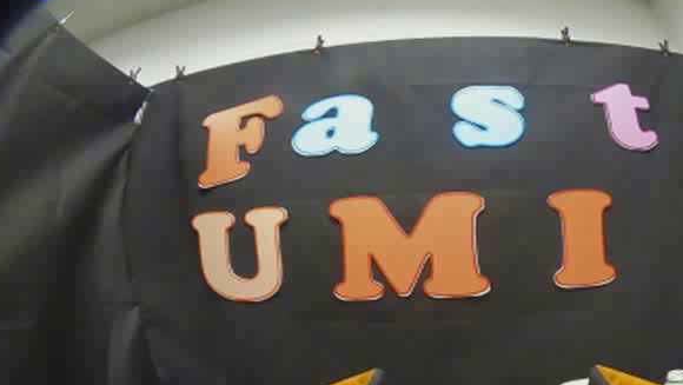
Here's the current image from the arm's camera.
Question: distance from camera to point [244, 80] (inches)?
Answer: 47.6 inches.

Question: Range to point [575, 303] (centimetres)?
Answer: 75.8 centimetres.

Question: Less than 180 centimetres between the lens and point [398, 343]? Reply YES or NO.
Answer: YES.

